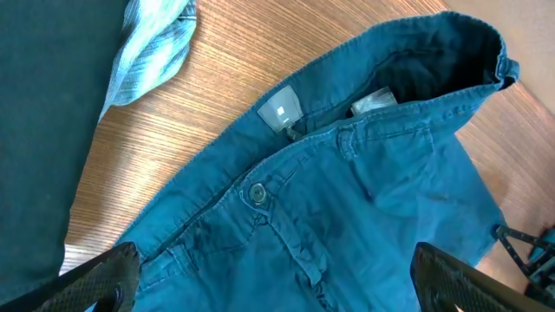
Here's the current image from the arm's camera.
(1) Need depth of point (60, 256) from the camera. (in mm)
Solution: 168 millimeters.
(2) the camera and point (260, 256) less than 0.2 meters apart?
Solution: No.
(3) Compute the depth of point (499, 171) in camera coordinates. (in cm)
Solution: 44.9 centimeters.
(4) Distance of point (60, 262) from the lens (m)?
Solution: 0.170 meters.
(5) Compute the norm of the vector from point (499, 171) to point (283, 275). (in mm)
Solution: 400 millimeters.
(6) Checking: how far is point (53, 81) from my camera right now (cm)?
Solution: 14.4 centimeters.
